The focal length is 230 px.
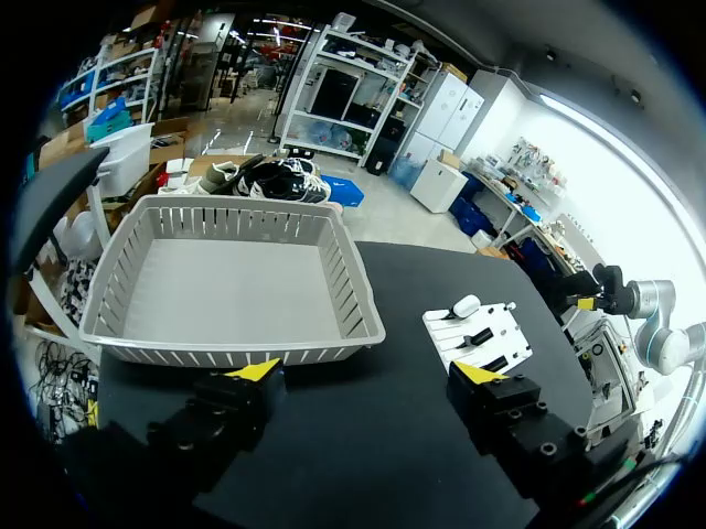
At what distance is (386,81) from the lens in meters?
2.415

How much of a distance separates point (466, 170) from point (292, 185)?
3394mm

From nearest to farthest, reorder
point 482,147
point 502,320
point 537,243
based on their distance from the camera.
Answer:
1. point 502,320
2. point 537,243
3. point 482,147

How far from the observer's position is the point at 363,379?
0.277 metres

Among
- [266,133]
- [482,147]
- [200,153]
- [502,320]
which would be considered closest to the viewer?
[502,320]

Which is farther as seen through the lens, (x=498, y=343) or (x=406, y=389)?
(x=498, y=343)

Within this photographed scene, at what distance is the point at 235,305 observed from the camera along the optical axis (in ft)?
0.887

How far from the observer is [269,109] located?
10.939ft

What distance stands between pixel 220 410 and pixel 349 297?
241 mm

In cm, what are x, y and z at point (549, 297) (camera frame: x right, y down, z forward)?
(175.2, 18.9, 176.0)

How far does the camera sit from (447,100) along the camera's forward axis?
2420mm

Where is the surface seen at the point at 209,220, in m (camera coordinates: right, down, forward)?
(-0.250, -0.089, 0.294)

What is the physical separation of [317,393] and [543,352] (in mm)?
597

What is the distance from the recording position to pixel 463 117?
268.1cm

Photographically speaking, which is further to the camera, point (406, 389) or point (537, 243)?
point (537, 243)

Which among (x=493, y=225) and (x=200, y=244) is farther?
(x=493, y=225)

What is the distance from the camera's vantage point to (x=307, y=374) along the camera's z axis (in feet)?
0.832

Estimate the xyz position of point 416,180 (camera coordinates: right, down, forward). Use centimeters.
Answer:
(64.5, -133.7, 295.6)

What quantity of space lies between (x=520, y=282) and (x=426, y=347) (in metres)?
0.577

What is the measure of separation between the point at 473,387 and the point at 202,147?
3032 mm

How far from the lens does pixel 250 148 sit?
2.188 meters

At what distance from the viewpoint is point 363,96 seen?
8.367ft

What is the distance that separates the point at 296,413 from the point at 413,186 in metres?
3.078
